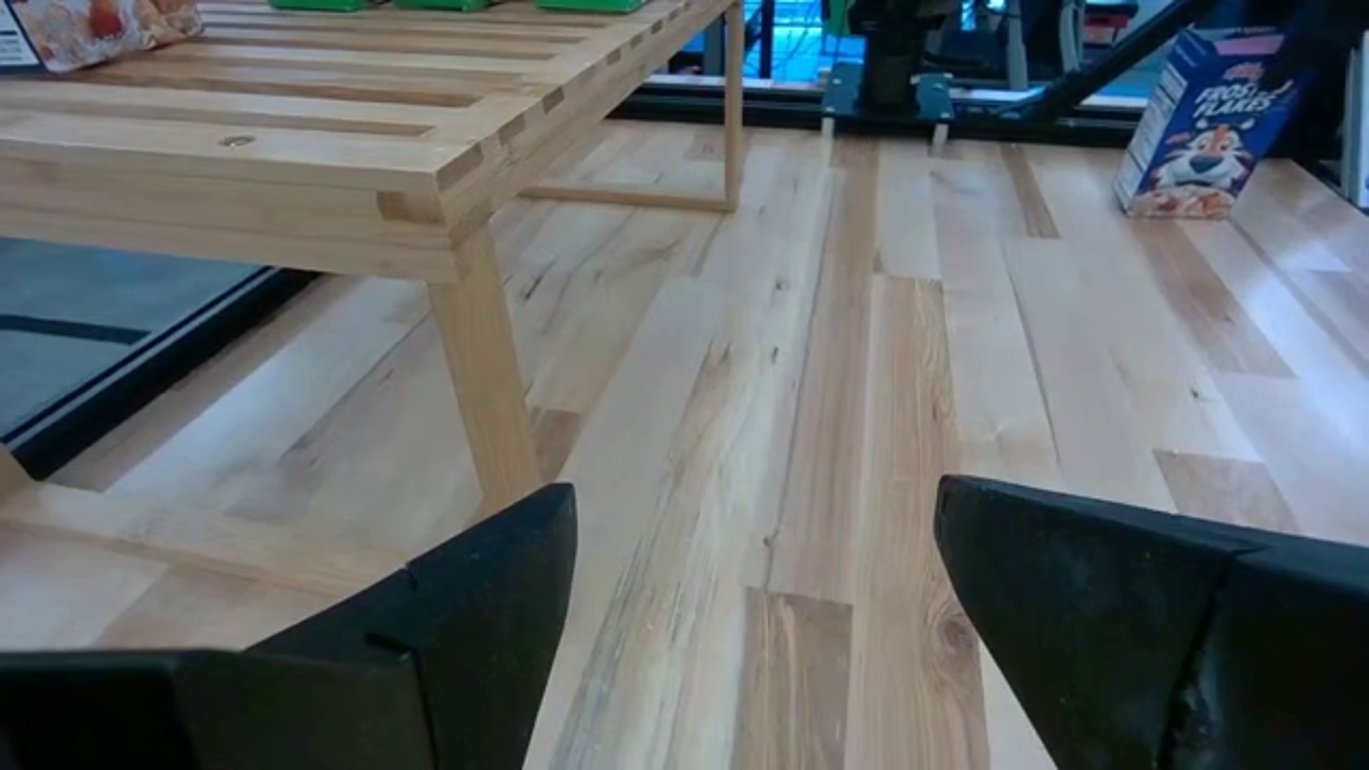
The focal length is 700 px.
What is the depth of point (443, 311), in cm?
17.3
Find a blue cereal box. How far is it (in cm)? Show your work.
Position in the image: (1213, 118)
Edges: (1151, 100), (1266, 153)
Apparent size = sqrt((1266 - 1151)^2 + (153 - 100)^2) = 127 px
Actual size ≈ 9.0 cm
Depth = focal length * actual size / apparent size = 700 * 9.0 / 127 = 49.6 cm
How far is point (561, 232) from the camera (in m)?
0.521
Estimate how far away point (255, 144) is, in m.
0.163
